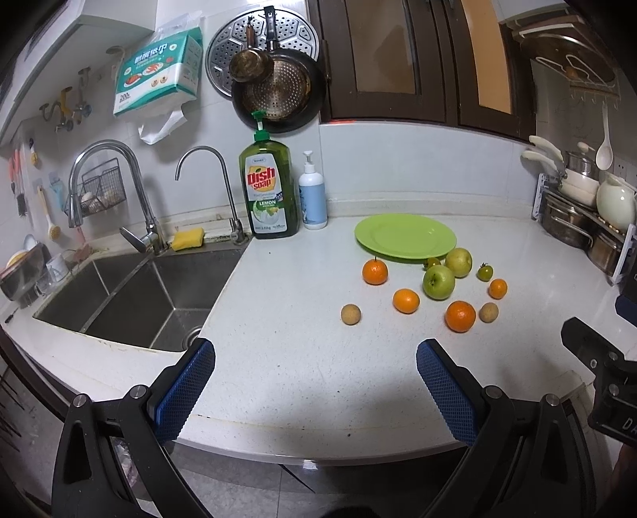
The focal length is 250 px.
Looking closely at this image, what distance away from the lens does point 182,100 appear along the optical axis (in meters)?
0.423

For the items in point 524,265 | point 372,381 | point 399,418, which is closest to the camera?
point 399,418

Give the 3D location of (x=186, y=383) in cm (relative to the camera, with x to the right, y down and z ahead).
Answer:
(-4.9, 4.3, 7.6)

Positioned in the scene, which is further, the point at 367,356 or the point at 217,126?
the point at 217,126

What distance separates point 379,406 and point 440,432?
7.1 cm

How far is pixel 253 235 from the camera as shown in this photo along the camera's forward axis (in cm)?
57.4

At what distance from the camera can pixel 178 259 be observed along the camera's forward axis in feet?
2.001

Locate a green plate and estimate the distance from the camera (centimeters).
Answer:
(382, 235), 51.6 centimeters

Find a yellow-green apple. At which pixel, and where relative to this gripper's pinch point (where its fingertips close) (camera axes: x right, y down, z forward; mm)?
(458,262), offset (235, -49, 223)

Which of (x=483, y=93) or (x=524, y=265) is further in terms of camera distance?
(x=483, y=93)

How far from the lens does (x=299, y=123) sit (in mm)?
514

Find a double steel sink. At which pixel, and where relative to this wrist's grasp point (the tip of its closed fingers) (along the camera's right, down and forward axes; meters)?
(127, 303), offset (-0.497, 0.051, 0.375)

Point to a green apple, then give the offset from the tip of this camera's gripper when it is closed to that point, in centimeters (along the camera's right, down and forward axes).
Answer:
(438, 282), offset (17.4, -1.9, 18.5)

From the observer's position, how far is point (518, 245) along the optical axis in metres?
0.446

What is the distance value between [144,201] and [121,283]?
23.7 centimetres

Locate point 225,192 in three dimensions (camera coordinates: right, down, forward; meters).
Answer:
(-0.254, -0.221, 0.633)

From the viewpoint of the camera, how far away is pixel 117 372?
0.249 metres

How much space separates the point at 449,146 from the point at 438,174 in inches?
3.51

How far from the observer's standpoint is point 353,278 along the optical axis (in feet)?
1.321

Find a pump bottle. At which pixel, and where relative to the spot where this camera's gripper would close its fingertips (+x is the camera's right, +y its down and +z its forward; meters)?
[313,199], offset (-0.005, -0.197, 0.412)

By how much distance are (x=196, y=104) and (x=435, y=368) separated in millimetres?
731

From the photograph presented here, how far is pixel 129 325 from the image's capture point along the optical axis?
0.499 meters
